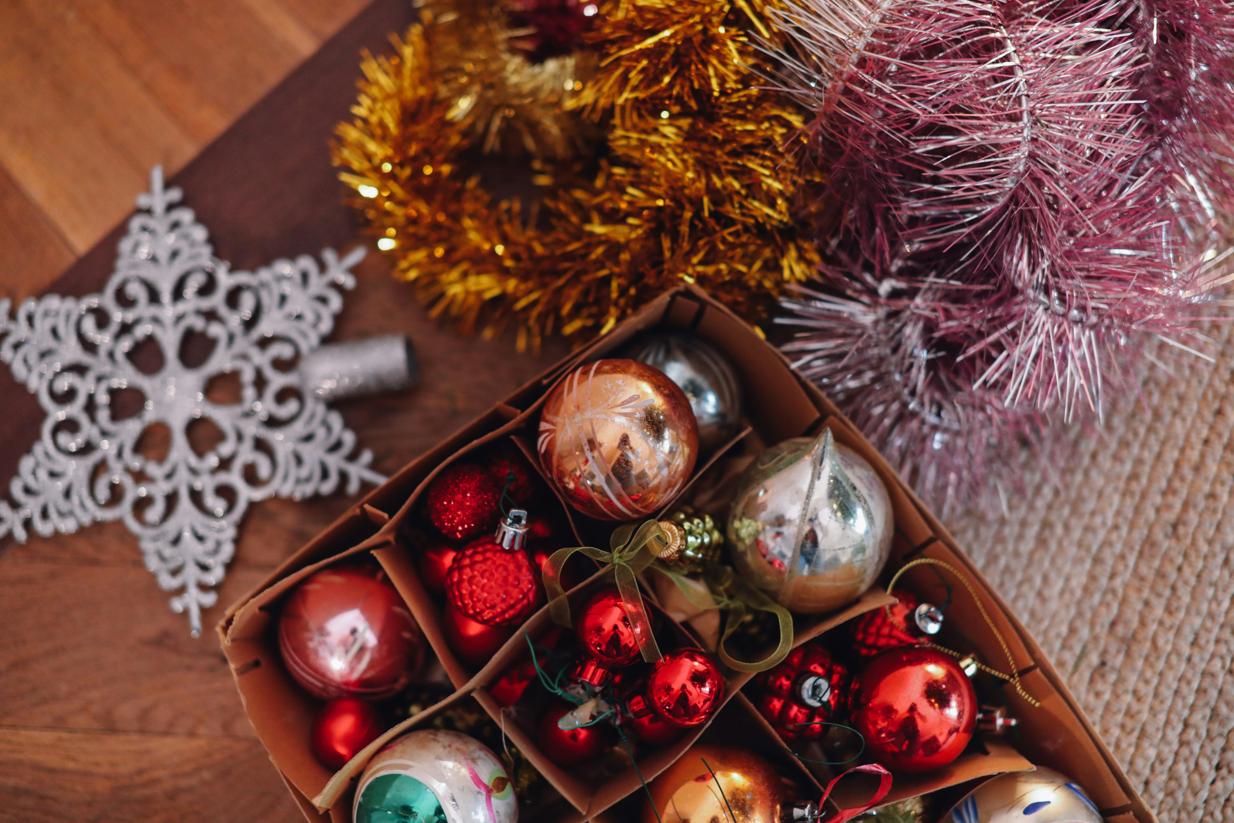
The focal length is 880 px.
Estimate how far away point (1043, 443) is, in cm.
47.2
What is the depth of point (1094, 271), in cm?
38.2
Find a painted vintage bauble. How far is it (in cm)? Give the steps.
Pixel: (811, 524)
Edges: (804, 438), (818, 611)
Size in pixels = √((818 - 804)² + (611 - 438)²) = 174 px
True size ≈ 7.3 cm
Distance = focal length · true size / size in pixels = 880 · 7.3 / 174 = 36.9 cm
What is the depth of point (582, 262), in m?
0.439
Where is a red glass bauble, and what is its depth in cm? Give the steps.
Pixel: (349, 636)
Edges: (284, 605), (418, 668)
Size in pixels = √((418 - 284)² + (668 - 605)²) = 148 px
True size ≈ 6.6 cm
Distance = focal length · true size / size in pixels = 880 · 6.6 / 148 = 39.2 cm
